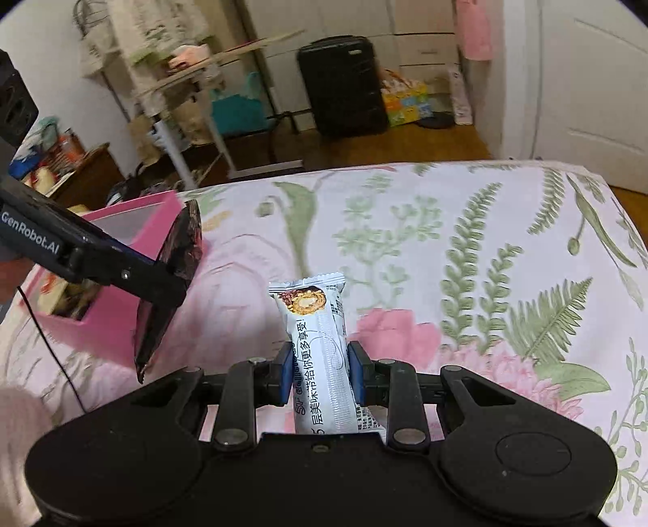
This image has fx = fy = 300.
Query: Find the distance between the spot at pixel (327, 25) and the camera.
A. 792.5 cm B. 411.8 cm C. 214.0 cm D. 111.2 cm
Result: D. 111.2 cm
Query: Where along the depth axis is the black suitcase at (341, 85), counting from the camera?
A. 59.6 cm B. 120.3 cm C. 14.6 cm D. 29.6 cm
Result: B. 120.3 cm
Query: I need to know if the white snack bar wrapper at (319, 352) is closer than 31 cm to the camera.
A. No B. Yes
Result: B. Yes
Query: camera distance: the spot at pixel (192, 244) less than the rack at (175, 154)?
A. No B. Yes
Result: B. Yes
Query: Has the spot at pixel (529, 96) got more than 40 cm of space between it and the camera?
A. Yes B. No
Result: A. Yes
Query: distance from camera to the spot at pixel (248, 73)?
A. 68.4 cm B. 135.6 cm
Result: B. 135.6 cm
